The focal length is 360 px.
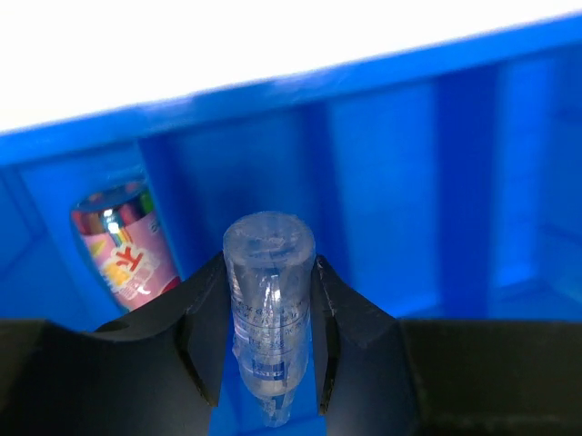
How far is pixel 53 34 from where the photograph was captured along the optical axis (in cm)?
17.4

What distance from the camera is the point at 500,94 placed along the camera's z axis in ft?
0.720

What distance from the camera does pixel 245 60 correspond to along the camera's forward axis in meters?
0.192

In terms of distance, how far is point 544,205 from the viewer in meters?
0.257

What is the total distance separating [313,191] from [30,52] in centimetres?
16.6

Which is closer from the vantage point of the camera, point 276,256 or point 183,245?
point 276,256

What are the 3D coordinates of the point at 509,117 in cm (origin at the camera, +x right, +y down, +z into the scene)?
(14.5, -6.7, 22.7)

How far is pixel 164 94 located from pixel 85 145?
0.270ft

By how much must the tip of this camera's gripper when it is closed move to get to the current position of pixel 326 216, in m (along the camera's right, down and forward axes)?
(0.033, -0.020, 0.083)

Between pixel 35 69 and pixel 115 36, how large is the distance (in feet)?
0.143

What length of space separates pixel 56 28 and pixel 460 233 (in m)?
0.272

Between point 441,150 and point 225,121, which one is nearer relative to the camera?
point 225,121

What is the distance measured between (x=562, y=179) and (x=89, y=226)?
0.289m

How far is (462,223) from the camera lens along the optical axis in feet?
0.826

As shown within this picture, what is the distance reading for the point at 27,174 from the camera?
190 millimetres

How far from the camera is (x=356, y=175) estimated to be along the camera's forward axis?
8.85 inches

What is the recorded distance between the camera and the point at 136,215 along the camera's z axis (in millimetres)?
171

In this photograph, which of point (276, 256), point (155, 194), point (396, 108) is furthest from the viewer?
point (396, 108)

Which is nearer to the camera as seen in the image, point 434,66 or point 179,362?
point 179,362

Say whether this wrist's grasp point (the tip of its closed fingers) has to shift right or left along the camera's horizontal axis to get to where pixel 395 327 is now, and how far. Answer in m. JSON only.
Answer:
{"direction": "right", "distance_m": 0.018}

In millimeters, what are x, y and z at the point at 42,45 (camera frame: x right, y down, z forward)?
(-120, -87, 175)

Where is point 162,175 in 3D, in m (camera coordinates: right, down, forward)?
(-0.059, -0.022, 0.172)

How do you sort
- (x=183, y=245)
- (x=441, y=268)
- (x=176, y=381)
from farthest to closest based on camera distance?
(x=441, y=268) → (x=183, y=245) → (x=176, y=381)

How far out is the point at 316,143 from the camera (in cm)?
21.3

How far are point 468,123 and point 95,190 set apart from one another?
229 mm

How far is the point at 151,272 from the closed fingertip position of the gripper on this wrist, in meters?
0.070

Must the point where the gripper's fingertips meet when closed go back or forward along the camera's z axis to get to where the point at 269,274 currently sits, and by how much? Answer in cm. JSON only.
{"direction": "back", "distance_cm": 3.0}
